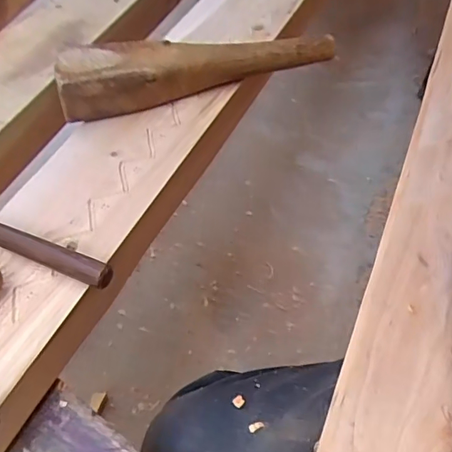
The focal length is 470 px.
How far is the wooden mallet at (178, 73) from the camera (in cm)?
46.1
